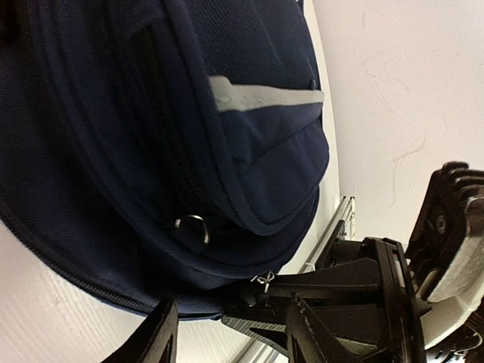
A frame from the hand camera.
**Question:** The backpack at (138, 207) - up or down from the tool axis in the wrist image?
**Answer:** up

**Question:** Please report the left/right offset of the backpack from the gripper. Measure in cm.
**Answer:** left by 3.2

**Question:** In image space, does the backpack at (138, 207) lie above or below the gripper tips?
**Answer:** above

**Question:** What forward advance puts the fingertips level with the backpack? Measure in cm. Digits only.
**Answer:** 0.5

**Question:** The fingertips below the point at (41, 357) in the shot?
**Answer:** no

